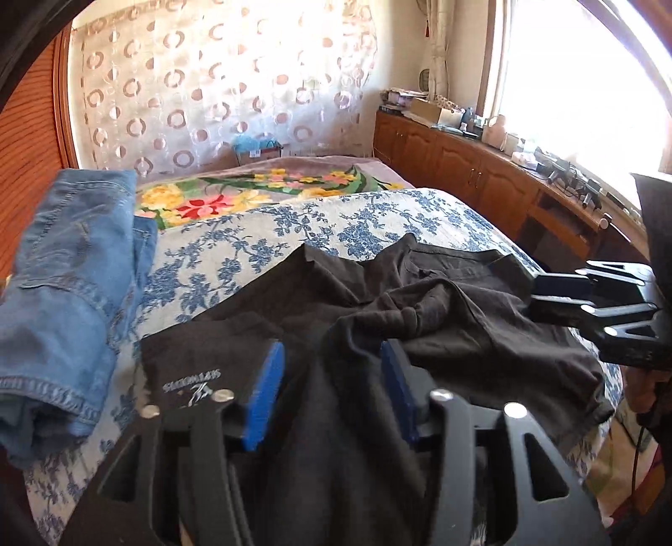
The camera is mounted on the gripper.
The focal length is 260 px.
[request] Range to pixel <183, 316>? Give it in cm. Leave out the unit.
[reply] 19.8
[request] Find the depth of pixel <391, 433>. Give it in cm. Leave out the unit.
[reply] 13.2
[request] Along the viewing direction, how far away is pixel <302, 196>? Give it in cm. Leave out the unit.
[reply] 98.0
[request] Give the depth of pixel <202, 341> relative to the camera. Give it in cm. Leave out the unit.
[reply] 16.6
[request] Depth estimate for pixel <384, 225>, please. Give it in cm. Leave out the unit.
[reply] 32.4
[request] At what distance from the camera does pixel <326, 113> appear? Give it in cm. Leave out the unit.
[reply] 170.6
